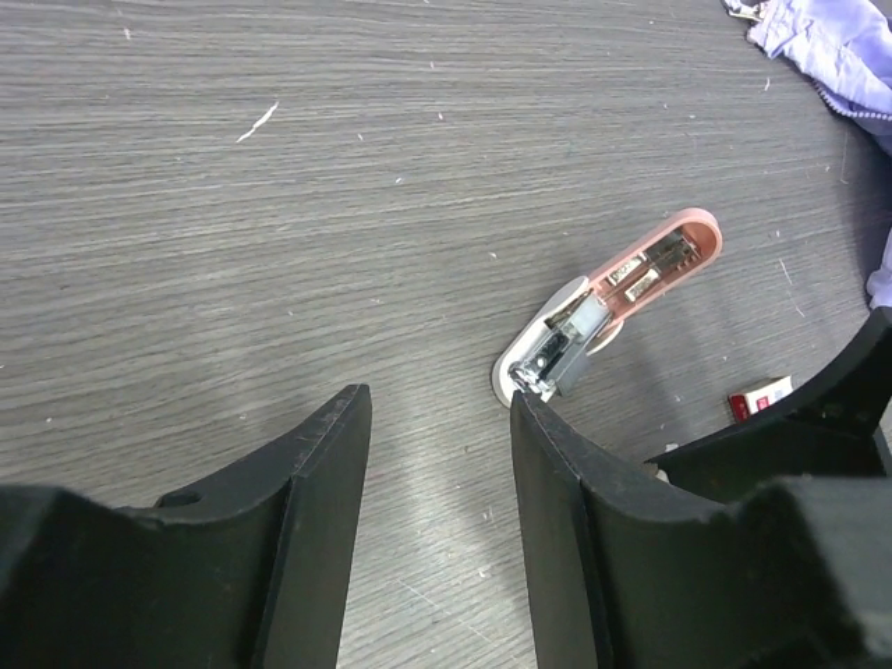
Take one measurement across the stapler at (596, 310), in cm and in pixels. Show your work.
Actual size ≈ 11.3 cm
Edge pixels: (497, 399), (707, 211)
Apparent size = √((707 − 497)² + (399 − 211)²) = 282 px
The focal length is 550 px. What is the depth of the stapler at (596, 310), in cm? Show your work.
Depth = focal length × actual size ÷ apparent size = 550 × 11.3 ÷ 282 = 22.0 cm
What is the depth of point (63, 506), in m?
0.03
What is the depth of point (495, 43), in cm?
28.0
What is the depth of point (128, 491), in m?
0.18
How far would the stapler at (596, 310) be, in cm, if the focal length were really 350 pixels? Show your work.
Depth = focal length × actual size ÷ apparent size = 350 × 11.3 ÷ 282 = 14.0 cm
